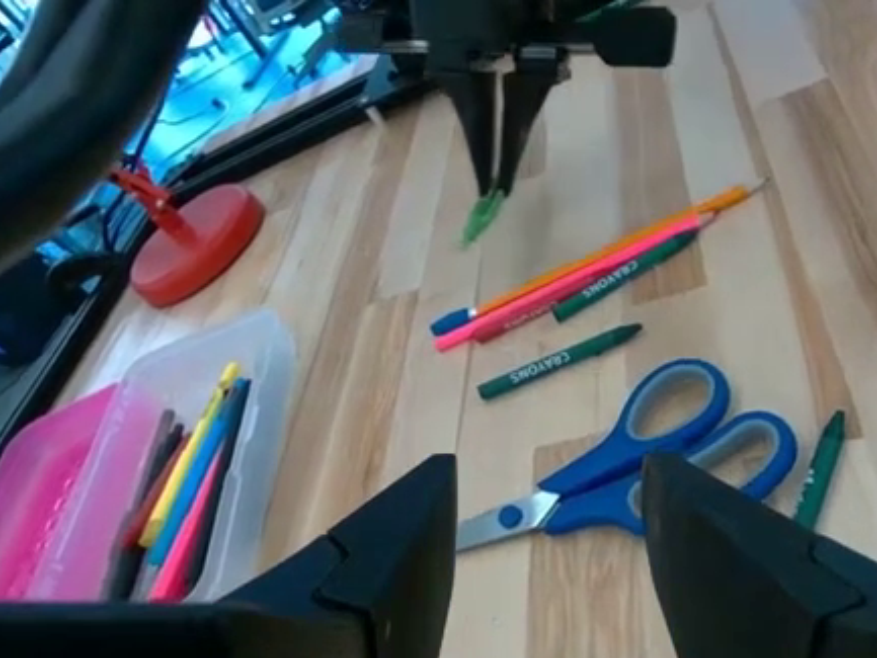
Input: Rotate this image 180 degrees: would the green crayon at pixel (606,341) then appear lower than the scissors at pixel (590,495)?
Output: yes
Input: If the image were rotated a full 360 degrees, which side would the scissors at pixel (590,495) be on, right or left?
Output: right
